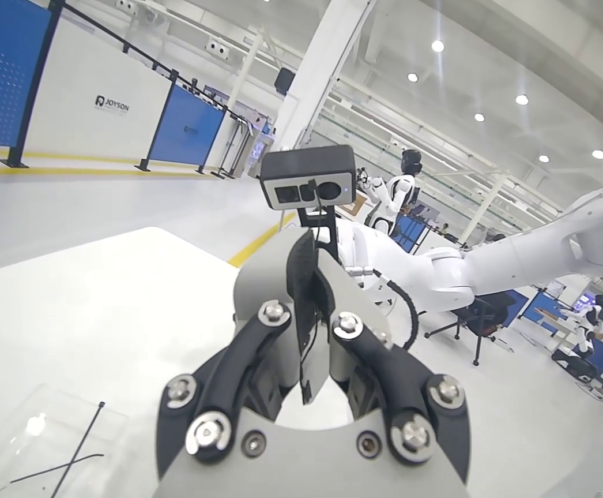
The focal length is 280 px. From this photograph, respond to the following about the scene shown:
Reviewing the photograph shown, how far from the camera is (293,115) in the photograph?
417.9 cm

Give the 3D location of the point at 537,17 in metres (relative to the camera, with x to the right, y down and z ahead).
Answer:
(3.122, -3.086, 3.200)

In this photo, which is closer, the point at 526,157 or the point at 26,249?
the point at 26,249

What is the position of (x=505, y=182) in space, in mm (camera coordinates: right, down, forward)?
(3955, -1288, 5101)

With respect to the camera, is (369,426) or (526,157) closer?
(369,426)

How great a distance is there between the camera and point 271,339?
0.084m

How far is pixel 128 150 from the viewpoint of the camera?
280.4cm

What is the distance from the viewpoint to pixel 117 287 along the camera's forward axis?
482 millimetres

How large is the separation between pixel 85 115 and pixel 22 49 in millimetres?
662

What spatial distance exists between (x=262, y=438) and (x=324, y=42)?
485.9 centimetres

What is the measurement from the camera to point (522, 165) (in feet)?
16.376

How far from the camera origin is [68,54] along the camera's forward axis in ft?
5.994

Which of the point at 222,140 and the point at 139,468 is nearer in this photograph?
the point at 139,468

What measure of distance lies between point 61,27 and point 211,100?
2.046 metres

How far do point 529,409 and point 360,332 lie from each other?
3.259m

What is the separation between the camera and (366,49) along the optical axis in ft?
16.058

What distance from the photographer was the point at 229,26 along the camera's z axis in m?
4.825
